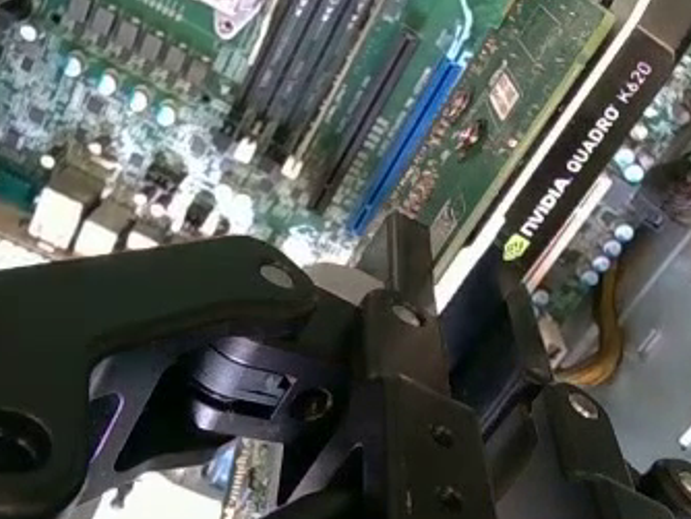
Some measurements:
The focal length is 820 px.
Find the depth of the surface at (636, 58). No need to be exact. Approximately 0.13 m
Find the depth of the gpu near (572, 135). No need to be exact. Approximately 0.14 m
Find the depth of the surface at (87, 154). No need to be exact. Approximately 0.38 m
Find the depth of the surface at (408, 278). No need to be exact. Approximately 0.13 m
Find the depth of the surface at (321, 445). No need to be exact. Approximately 0.11 m
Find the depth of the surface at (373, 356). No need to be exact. Approximately 0.11 m
